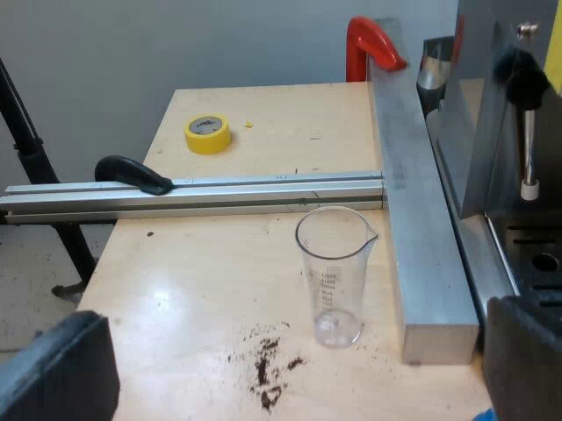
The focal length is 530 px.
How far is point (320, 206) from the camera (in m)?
0.55
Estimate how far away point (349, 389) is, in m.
0.40
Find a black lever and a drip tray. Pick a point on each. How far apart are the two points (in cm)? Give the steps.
Black lever: at (132, 173), depth ≈ 54.9 cm
Drip tray: at (527, 254), depth ≈ 40.8 cm
Offset in the image plane ≈ 35.0 cm
Depth offset = 54.9 - 40.8 = 14.1 cm
Straight-line distance = √(offset in the image plane² + depth offset²) = √(35.0² + 14.1²) = 37.7 cm
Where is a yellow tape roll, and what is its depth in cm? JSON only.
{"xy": [207, 133], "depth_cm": 63.8}
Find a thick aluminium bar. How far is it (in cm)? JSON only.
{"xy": [417, 219], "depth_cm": 45.5}
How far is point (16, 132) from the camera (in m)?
0.79
